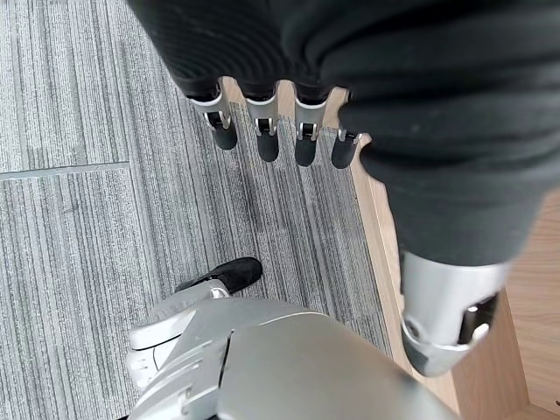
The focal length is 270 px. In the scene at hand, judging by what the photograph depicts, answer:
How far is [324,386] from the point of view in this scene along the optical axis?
7.5cm

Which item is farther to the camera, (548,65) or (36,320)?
(36,320)

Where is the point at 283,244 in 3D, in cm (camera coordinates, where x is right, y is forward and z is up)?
(-0.6, 57.1, -4.0)

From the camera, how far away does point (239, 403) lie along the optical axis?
7.3 centimetres

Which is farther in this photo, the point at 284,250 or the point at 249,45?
the point at 284,250

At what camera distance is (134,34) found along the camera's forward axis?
536mm

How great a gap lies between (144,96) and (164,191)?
0.187 meters

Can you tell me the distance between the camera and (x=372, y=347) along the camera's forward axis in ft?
0.324

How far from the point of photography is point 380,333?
0.614 metres

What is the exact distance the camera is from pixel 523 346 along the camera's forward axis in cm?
61.4

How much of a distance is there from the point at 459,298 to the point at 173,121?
23.05 inches

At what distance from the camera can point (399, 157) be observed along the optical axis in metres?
0.052

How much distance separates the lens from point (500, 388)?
0.594 metres

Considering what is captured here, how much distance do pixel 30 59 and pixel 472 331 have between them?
728 millimetres

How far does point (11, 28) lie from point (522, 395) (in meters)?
1.273

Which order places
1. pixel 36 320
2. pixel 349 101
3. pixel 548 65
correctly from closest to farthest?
pixel 548 65 → pixel 349 101 → pixel 36 320

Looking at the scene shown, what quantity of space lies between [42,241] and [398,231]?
0.587m

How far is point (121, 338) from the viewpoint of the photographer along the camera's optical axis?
1.554 feet

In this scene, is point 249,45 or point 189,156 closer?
point 249,45

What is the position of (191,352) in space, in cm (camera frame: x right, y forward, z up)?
(-4.3, 12.4, -5.7)

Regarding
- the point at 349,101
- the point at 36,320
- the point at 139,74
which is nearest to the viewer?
the point at 349,101

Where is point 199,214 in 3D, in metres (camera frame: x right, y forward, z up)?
(-0.167, 0.531, 0.021)

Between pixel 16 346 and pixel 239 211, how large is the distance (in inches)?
16.52
